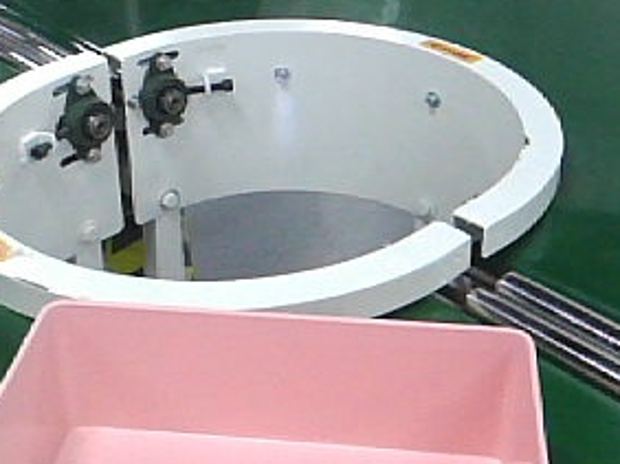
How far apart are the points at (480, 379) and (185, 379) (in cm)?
19.7
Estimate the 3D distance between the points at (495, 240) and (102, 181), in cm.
55.0
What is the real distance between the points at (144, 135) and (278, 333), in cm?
66.0
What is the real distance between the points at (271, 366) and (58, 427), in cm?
15.2
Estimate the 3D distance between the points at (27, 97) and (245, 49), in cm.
29.3
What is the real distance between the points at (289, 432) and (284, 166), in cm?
71.0
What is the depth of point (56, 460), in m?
0.715
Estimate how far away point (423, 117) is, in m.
1.316
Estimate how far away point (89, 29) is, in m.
1.455
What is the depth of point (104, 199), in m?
1.311
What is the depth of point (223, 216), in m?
2.507
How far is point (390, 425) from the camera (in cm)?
72.8
